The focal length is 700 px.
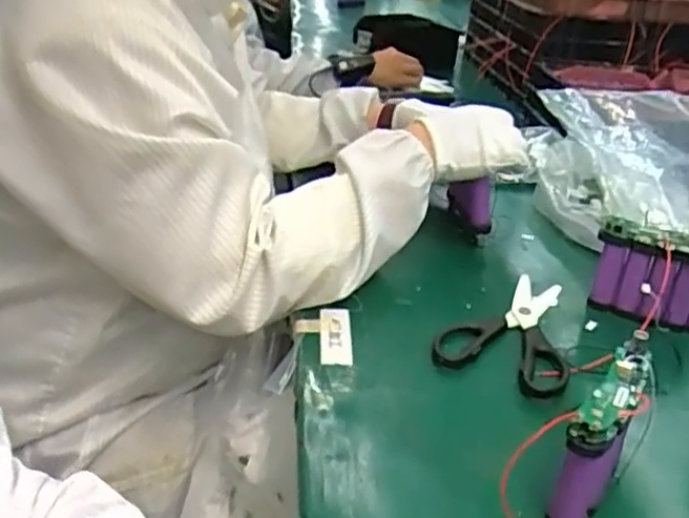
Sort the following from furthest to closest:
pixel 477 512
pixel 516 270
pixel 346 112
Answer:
pixel 346 112, pixel 516 270, pixel 477 512

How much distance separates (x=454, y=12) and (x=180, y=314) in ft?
6.94

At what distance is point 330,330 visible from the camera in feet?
2.05

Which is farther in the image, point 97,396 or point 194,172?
point 97,396

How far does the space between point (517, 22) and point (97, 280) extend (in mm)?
995

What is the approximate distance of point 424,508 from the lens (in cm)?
44.3

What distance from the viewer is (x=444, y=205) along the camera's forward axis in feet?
2.98

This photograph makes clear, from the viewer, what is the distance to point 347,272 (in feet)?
2.09

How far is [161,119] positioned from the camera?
1.781 ft

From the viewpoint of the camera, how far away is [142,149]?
0.54 m

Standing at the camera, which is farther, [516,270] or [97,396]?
[516,270]

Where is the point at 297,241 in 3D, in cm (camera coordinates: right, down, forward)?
(-4.0, -1.5, 60.6)

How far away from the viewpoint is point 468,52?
5.474 feet

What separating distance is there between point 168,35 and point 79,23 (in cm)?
6.7

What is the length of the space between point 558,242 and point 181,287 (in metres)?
0.47

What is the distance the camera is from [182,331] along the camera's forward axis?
27.25 inches

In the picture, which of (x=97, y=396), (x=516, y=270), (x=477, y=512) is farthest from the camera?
(x=516, y=270)

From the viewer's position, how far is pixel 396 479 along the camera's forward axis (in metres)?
0.46

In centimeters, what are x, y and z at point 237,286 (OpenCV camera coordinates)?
(-9.1, 2.3, 59.8)

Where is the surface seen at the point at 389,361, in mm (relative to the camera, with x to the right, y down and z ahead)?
(38, 88, 597)

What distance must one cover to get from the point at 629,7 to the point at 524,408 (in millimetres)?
960

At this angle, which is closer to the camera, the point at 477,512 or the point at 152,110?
the point at 477,512

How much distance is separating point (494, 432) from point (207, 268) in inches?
10.38
